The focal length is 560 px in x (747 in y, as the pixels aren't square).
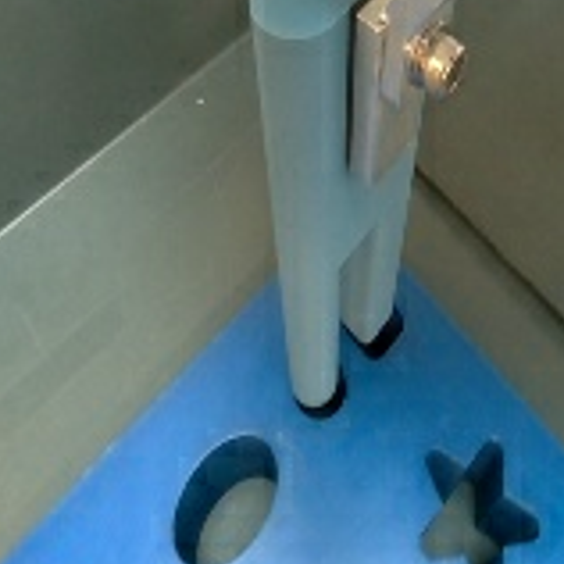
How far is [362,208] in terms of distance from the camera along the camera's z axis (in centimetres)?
16.6

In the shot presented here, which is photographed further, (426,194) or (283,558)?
(426,194)

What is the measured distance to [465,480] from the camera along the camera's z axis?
254 mm

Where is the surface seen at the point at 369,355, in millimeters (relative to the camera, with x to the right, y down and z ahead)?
(40, 24, 251)

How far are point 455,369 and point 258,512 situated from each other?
10.2 cm

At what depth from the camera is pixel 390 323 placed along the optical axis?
25.6 cm

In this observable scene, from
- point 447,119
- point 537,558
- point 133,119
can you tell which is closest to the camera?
point 537,558

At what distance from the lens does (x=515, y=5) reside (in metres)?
0.29

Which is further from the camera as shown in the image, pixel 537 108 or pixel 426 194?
pixel 426 194

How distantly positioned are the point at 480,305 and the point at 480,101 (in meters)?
0.09

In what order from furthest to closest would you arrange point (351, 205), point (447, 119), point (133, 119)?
1. point (133, 119)
2. point (447, 119)
3. point (351, 205)

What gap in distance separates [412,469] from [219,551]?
9.4cm

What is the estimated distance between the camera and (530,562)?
0.691 feet

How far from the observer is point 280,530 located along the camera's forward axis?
0.724ft

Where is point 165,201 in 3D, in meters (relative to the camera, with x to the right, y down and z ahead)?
(-0.070, -0.037, 0.342)

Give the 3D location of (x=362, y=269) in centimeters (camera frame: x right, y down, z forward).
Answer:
(2.9, -0.4, 20.2)

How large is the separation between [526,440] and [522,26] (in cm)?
16.5

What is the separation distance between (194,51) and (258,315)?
0.18 m

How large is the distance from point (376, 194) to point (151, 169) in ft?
0.71

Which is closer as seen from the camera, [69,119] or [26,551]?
[26,551]

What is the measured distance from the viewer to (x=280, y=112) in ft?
0.42

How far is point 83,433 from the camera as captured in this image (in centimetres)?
29.1

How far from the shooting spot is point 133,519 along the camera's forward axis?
0.23 meters
